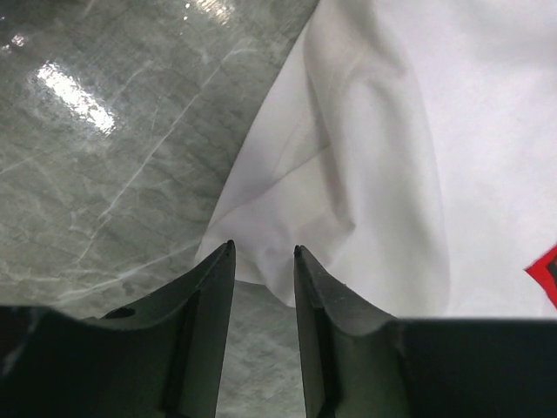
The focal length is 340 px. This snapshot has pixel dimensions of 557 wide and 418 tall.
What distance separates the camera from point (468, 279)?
0.23 metres

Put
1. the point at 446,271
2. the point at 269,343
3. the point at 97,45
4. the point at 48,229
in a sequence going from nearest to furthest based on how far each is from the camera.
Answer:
the point at 97,45
the point at 48,229
the point at 446,271
the point at 269,343

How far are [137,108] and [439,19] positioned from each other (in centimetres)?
13.7

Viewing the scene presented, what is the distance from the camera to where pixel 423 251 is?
0.558 feet

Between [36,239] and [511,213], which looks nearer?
[36,239]

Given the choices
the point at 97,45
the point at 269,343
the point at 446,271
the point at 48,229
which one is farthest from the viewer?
the point at 269,343

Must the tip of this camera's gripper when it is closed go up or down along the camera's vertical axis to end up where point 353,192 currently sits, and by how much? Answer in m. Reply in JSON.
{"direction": "up", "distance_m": 0.026}

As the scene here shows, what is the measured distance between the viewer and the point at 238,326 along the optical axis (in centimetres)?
19.8

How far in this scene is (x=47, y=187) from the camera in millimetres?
141

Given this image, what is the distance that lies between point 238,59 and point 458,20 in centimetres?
10.3

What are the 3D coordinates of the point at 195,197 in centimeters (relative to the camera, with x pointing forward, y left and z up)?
(15.9, 3.8, 0.7)

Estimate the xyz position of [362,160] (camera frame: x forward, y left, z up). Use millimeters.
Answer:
(152, -38, 22)

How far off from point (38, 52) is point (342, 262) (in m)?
0.16

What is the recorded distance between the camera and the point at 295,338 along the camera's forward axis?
213 mm

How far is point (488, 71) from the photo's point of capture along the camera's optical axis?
168 millimetres

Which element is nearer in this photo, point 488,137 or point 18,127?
point 18,127

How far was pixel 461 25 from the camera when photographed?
6.09 inches

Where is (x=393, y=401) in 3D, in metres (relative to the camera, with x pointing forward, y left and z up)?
(0.035, -0.012, -0.020)

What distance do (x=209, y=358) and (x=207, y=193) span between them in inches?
3.17

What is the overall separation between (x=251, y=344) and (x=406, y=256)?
0.346ft

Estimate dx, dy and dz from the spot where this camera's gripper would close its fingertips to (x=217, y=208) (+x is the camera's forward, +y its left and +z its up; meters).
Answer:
(0.015, 0.023, 0.019)

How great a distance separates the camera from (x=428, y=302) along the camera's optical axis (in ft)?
0.61

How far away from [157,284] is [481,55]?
19.6 centimetres

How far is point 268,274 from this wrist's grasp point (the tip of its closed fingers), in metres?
0.03

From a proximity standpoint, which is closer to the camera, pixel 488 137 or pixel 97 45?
pixel 97 45

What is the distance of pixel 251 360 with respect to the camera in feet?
0.69

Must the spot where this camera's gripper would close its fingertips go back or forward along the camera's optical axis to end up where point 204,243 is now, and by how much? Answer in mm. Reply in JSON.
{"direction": "forward", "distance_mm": 20}
